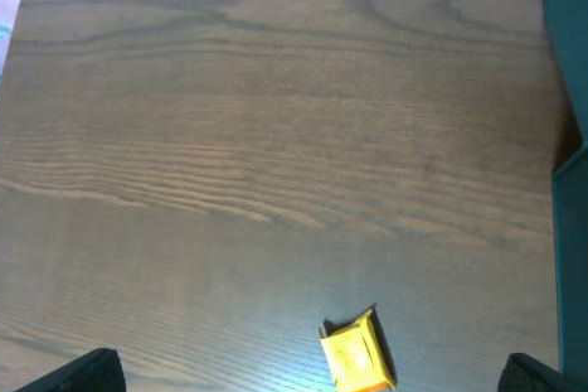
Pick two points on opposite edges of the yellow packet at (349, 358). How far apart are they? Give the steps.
Real size ≈ 4.8 cm
Edges: (329, 364), (380, 350)
Size in the image = √((380 - 329)² + (364 - 350)²) = 53 px
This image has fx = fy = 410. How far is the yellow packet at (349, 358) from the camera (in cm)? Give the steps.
Distance = focal length · real size / size in the image = 410 · 4.8 / 53 = 37.1 cm
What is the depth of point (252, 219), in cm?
44.8
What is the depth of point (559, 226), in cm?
36.1
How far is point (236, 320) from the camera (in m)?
0.437
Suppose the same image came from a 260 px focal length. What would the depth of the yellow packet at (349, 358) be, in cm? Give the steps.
Distance = focal length · real size / size in the image = 260 · 4.8 / 53 = 23.5 cm
